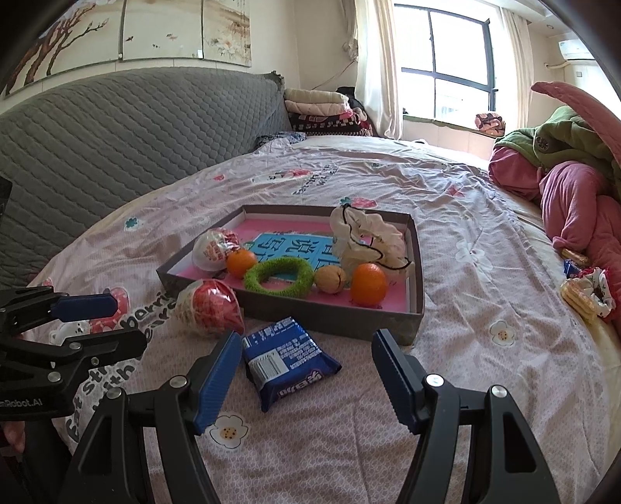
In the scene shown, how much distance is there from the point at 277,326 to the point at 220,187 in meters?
0.530

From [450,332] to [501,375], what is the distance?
71 mm

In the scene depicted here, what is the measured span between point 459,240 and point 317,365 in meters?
0.314

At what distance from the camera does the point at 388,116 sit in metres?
2.033

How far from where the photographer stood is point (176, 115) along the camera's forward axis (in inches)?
29.01

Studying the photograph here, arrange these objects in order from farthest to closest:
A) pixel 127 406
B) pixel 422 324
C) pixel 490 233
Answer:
pixel 490 233 > pixel 422 324 > pixel 127 406

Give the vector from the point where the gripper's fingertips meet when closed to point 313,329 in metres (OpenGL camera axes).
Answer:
(0.004, -0.017, -0.085)

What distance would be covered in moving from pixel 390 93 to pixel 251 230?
2547 millimetres

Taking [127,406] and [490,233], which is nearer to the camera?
[127,406]

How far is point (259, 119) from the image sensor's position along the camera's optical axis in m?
1.287

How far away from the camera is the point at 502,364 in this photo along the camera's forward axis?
156 mm

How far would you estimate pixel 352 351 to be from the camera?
191mm

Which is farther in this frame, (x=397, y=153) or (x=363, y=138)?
(x=363, y=138)

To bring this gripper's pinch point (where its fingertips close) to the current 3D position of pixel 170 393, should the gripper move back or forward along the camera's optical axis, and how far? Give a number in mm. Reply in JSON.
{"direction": "back", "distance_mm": 64}

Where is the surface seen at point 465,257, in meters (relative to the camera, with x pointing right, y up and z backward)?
(0.222, 0.020, -0.284)

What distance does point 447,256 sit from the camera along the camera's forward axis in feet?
0.970

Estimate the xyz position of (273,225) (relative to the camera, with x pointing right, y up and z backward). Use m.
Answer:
(-0.059, 0.079, -0.402)

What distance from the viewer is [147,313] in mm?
231

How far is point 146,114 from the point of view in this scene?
604mm

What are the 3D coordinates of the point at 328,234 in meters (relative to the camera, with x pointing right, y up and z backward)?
(0.031, 0.056, -0.360)

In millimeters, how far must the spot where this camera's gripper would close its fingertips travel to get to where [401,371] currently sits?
60

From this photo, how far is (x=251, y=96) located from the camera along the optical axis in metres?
1.185

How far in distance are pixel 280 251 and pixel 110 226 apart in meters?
0.512

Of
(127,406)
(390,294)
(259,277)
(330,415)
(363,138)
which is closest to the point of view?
(127,406)

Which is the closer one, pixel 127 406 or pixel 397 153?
pixel 127 406

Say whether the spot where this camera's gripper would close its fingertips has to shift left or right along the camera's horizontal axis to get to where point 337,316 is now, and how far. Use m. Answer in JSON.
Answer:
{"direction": "right", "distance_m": 0.023}

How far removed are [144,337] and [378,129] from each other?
104.72 inches
